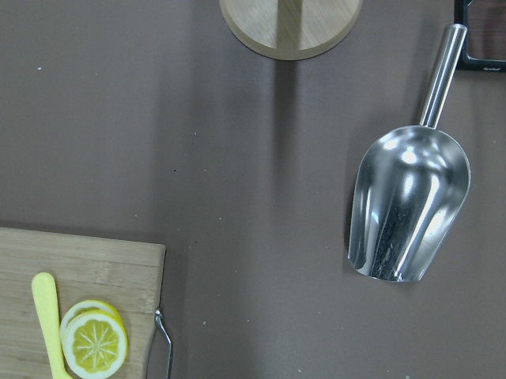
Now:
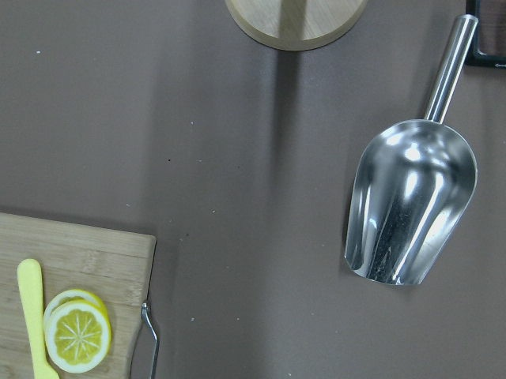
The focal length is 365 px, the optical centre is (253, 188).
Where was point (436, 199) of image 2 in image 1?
[433, 199]
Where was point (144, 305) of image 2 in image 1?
[157, 312]
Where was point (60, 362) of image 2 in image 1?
[79, 371]
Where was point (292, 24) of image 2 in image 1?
[288, 34]
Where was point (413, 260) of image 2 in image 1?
[413, 258]
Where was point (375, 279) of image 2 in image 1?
[377, 276]
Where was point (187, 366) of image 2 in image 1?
[201, 368]
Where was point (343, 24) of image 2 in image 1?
[338, 34]
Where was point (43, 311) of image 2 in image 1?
[60, 322]
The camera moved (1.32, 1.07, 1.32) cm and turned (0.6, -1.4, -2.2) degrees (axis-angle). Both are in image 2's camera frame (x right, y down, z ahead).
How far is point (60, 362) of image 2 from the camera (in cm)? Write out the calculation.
Same point in image 1: (79, 371)
Lens distortion: small
Without the rotation = (79, 371) rotated by (-0.6, 1.4, 2.2) degrees = (82, 367)
Disparity in x = 82 - 60 = 22 px
Pixels from centre = 82 - 253 = -171 px
Depth = (focal length × move right - pixels from centre × move ahead) / disparity = (365 × 1.32 - (-171) × 1.32) / 22 = (481.8 - (-225.72)) / 22 = 707.52 / 22 = 32.2 cm
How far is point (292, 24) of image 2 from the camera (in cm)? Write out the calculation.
Same point in image 1: (288, 34)
Lens distortion: small
Without the rotation = (288, 34) rotated by (-0.6, 1.4, 2.2) degrees = (303, 40)
Disparity in y = 40 - 24 = 16 px
Pixels from centre = 40 - 188 = -148 px
Depth = (focal length × move down - pixels from centre × move ahead) / disparity = (365 × 1.07 - (-148) × 1.32) / 16 = (390.55 - (-195.36)) / 16 = 585.91 / 16 = 36.6 cm
